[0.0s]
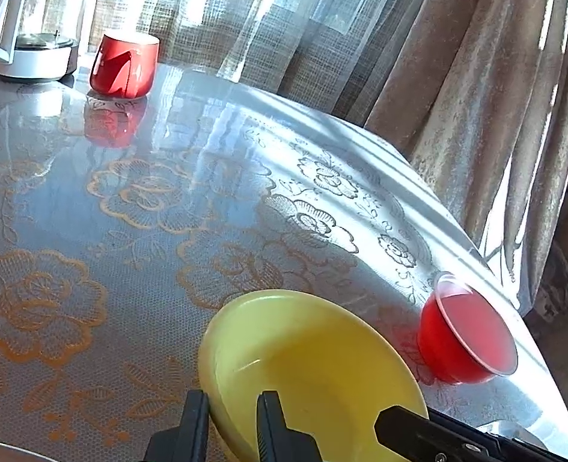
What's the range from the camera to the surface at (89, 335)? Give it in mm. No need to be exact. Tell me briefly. Approximately 181 mm.
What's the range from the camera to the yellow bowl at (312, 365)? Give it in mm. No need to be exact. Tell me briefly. Somewhere near 188 mm.
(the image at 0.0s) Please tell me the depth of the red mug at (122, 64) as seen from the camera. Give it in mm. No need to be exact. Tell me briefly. 411 mm, roughly.
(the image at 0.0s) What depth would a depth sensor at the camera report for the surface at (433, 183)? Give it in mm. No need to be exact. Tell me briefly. 953 mm from the camera.
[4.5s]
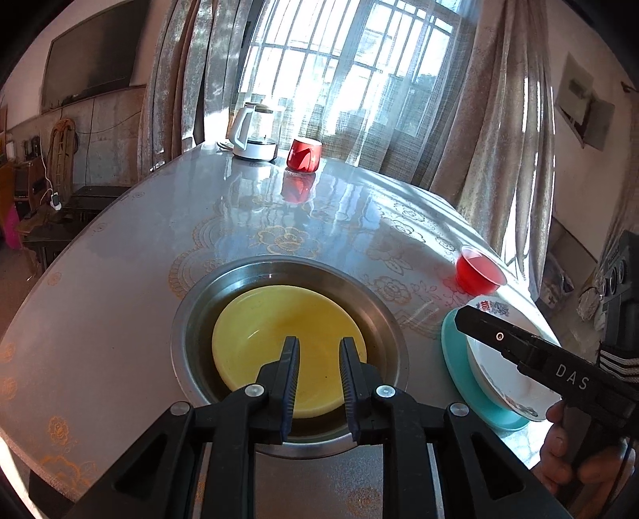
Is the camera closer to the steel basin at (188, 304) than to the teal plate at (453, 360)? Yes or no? Yes
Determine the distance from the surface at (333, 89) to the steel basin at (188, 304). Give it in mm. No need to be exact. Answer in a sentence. They're about 1142 mm apart.
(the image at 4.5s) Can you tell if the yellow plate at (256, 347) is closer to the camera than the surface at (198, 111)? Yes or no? Yes
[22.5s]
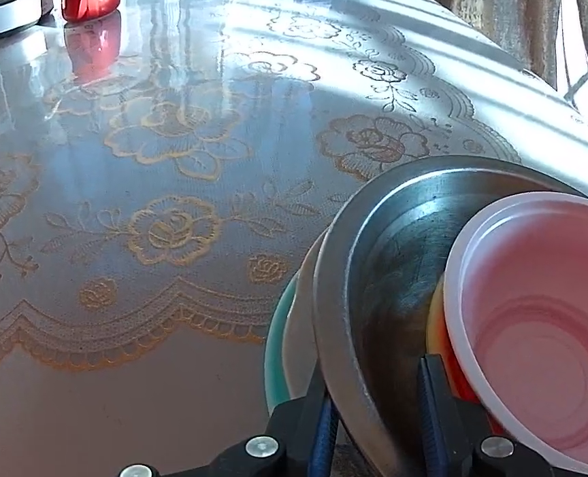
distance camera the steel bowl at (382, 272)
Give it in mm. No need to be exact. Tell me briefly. Estimated at 146 mm.
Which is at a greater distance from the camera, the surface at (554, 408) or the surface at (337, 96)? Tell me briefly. The surface at (337, 96), by depth.
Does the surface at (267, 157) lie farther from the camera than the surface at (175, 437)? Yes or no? Yes
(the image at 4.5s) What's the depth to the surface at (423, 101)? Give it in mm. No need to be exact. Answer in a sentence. The surface at (423, 101) sits about 884 mm away.
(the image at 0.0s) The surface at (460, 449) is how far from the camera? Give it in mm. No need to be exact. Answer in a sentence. It's 111 mm away.
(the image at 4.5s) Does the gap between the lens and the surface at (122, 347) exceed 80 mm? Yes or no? Yes
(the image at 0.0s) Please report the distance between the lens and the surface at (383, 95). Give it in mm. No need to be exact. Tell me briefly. Depth: 957 mm.
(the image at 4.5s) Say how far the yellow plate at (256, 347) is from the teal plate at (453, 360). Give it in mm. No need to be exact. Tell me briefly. Looks like 212 mm.
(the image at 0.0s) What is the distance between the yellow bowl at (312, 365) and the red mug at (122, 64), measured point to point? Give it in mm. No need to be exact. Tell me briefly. Looks like 425 mm.
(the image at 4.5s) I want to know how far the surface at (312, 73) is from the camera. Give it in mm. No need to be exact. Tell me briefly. 837 mm, roughly.
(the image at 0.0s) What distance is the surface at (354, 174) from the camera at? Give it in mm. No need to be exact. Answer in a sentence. Its depth is about 569 mm.
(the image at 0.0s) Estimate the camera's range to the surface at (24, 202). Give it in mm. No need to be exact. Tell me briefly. Maybe 236 mm.
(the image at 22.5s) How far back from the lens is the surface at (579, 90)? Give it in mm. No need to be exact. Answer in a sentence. It's 932 mm away.
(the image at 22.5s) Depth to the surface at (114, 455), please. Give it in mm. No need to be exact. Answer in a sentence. It's about 150 mm away.
